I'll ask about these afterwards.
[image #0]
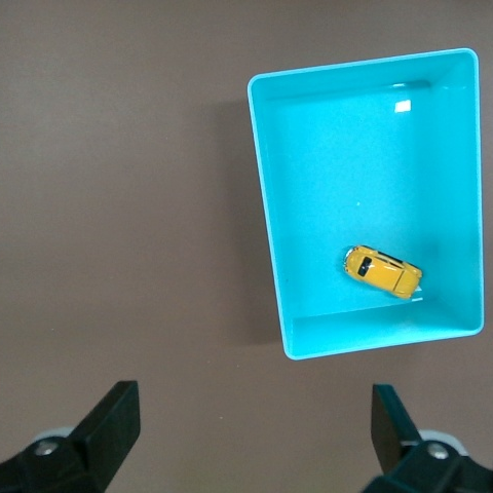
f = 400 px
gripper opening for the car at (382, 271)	0.045 m.
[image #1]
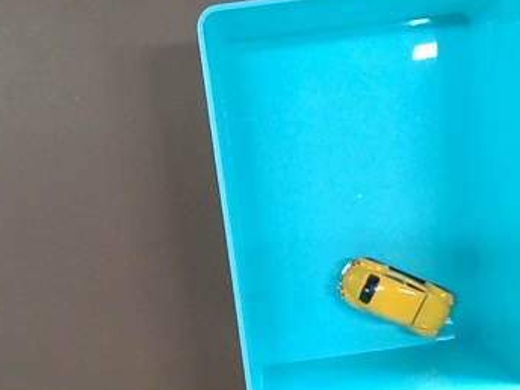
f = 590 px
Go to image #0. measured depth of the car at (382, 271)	0.521 m.
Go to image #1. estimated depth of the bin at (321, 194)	0.532 m.
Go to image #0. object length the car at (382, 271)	0.104 m.
